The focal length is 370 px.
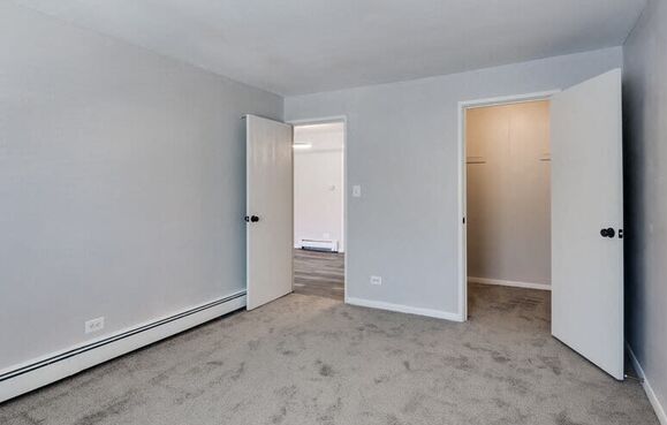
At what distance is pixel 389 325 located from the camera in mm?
3334

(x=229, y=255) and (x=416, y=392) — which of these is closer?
(x=416, y=392)

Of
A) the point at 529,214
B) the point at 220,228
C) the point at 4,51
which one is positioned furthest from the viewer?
the point at 529,214

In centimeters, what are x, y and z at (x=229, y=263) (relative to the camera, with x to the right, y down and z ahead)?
(-102, 50, 371)

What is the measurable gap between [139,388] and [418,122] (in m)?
3.05

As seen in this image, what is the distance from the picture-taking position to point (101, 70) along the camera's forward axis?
2574 millimetres

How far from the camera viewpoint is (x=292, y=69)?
3.31 metres

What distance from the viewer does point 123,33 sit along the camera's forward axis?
2.57 metres

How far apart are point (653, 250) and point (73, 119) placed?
3.59 meters

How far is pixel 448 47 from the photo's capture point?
278 cm

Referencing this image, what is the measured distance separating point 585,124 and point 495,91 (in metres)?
0.91

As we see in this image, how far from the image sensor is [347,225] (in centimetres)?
398

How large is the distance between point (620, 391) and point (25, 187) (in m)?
3.68

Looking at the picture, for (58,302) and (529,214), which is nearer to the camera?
(58,302)

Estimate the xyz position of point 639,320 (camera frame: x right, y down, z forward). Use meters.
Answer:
(1.97, 0.69, 2.39)

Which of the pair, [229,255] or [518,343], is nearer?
[518,343]

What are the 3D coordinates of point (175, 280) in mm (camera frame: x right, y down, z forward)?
(-1320, 567, 3160)

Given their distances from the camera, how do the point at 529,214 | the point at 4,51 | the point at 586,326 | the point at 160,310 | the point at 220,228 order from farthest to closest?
the point at 529,214, the point at 220,228, the point at 160,310, the point at 586,326, the point at 4,51

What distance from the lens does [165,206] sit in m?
3.05

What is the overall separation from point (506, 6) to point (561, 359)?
2.35 metres

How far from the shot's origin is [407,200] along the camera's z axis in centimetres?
365

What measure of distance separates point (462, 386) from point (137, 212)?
255 centimetres

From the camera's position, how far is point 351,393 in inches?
87.0
